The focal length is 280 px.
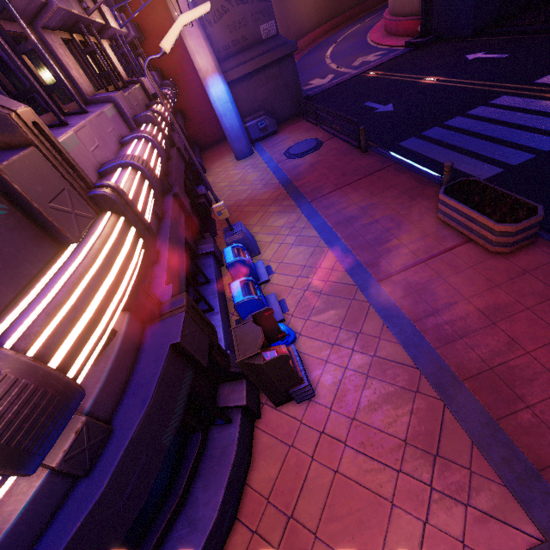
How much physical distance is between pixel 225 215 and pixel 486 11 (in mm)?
24252

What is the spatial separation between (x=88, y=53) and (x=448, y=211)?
36.6ft

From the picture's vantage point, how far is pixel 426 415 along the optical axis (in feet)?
15.4

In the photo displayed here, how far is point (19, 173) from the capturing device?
220 centimetres

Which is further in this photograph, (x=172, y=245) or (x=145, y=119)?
(x=145, y=119)

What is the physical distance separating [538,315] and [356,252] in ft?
13.4

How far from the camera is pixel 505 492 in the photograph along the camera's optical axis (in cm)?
379

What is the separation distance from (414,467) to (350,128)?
15559 millimetres

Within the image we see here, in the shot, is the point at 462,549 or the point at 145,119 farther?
the point at 145,119

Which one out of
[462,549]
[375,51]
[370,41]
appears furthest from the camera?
[370,41]

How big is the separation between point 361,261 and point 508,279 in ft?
10.4

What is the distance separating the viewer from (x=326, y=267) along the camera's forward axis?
7961 mm

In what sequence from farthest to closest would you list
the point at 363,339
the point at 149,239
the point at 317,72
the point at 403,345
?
the point at 317,72, the point at 363,339, the point at 403,345, the point at 149,239

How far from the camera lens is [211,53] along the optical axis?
1423cm

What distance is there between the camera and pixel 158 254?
5.45 meters

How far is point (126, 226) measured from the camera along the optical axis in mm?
3055

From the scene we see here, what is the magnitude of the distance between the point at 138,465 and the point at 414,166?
37.5 feet

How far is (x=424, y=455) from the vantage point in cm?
435

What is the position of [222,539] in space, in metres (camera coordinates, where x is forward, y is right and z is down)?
(4.32, -0.83, 4.15)

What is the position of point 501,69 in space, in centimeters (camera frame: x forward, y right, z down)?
(1390, 1144, -1040)

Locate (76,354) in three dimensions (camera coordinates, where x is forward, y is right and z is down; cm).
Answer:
(209, -151, 60)

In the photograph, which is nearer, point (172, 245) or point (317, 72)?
point (172, 245)

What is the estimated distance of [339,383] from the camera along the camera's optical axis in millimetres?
5559
